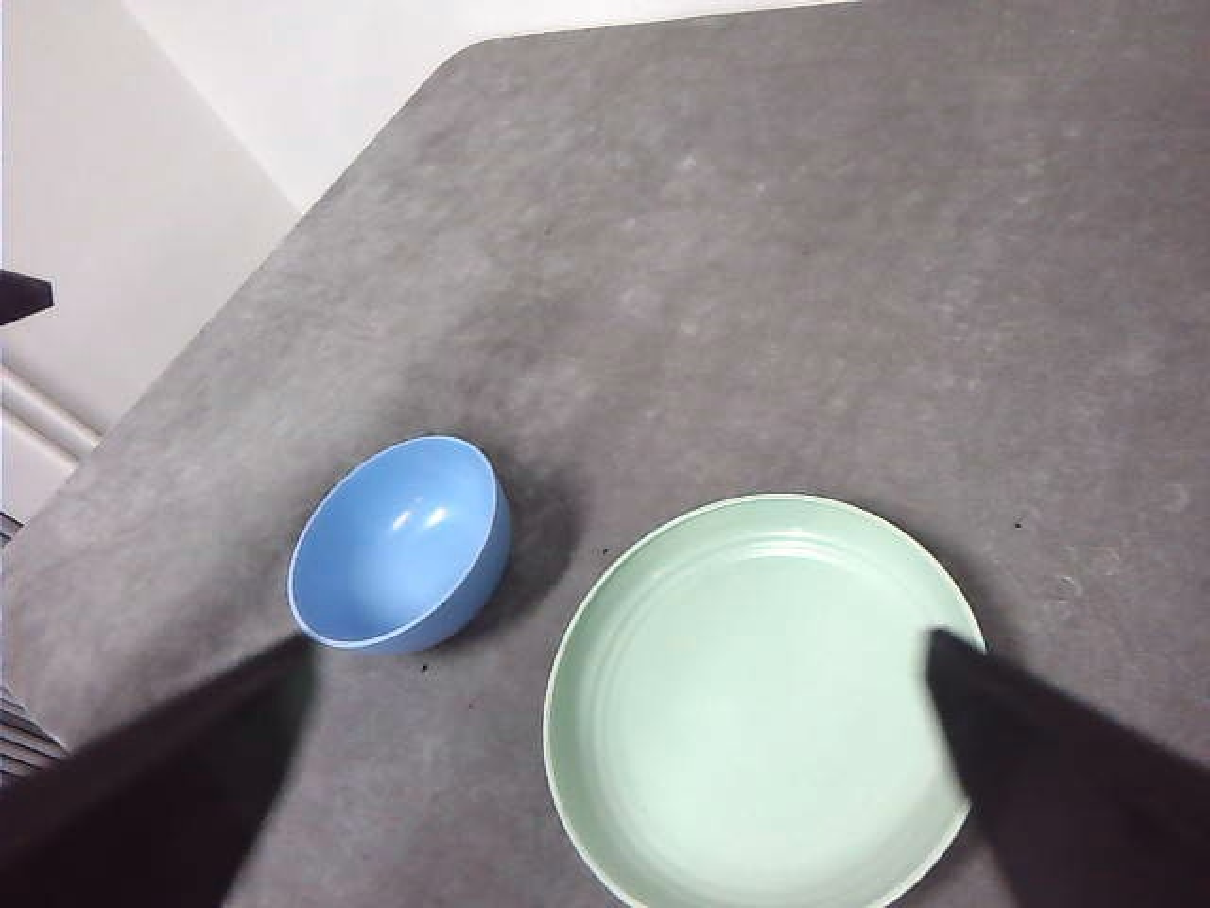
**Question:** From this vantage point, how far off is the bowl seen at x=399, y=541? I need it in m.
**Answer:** 0.531 metres

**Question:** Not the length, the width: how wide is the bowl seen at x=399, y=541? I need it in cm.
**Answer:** 13.2 centimetres

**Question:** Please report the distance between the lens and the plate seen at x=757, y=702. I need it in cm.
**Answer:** 38.8 centimetres

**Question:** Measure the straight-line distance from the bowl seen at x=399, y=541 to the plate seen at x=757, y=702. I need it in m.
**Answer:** 0.252 metres

